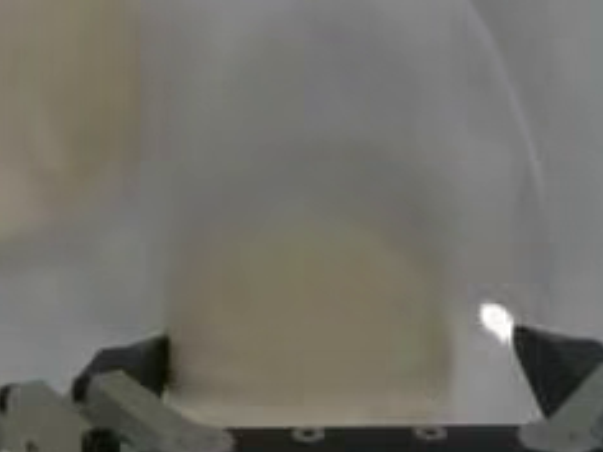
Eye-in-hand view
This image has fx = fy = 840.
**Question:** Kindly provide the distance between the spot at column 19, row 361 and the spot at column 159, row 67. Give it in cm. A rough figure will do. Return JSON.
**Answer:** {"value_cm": 9}

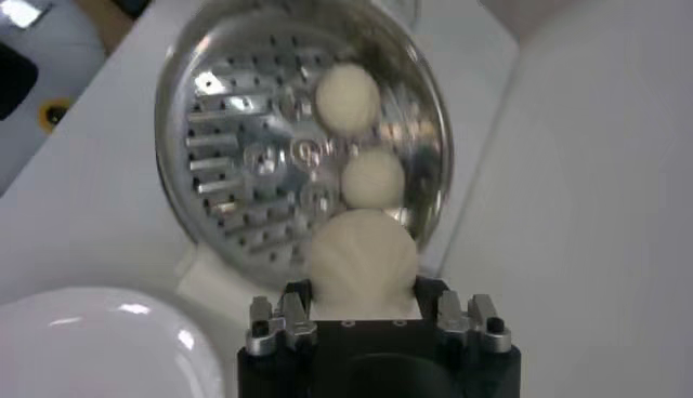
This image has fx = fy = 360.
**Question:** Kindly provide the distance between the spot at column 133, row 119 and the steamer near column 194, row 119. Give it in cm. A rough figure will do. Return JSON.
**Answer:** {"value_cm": 17}

